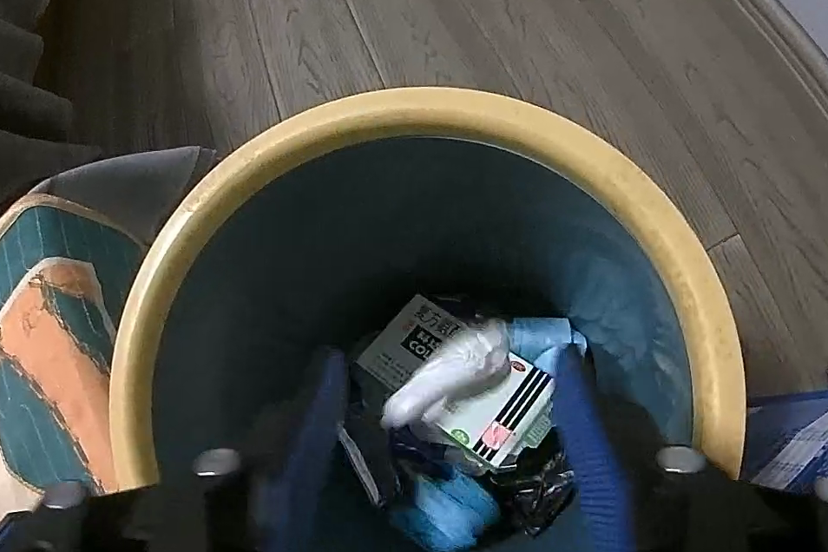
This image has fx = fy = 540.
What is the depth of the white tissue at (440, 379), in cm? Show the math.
Physical span ≈ 9.7 cm
Edge pixels: (382, 412), (508, 341)
Apparent span = √((508 − 382)² + (412 − 341)²) = 145 px
Depth = focal length × physical span ÷ apparent span = 540 × 9.7 ÷ 145 = 36.1 cm
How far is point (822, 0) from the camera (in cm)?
35.2
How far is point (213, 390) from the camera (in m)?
0.25
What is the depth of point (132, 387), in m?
0.20
